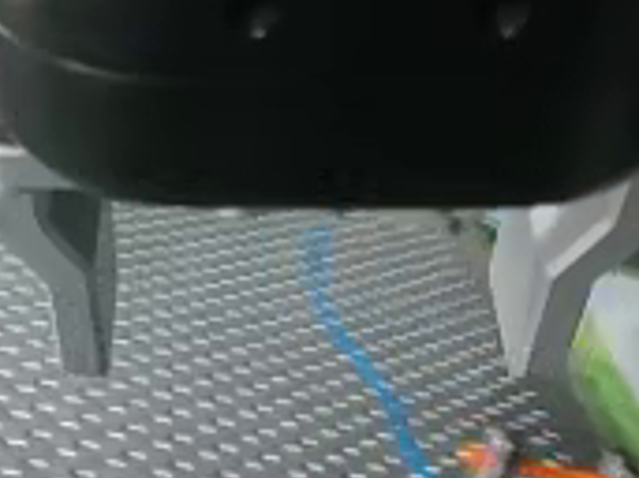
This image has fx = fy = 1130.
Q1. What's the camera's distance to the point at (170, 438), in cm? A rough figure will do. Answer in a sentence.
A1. Along the camera's viewing axis, the point at (170, 438) is 48 cm out.

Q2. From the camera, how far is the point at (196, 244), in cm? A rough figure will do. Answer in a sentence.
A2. The point at (196, 244) has a depth from the camera of 68 cm.

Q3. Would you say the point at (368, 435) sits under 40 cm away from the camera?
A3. No.

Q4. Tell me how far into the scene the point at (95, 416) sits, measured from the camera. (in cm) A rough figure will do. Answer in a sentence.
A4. From the viewpoint of this photo, the point at (95, 416) is 47 cm away.

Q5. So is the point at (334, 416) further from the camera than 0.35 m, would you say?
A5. Yes.

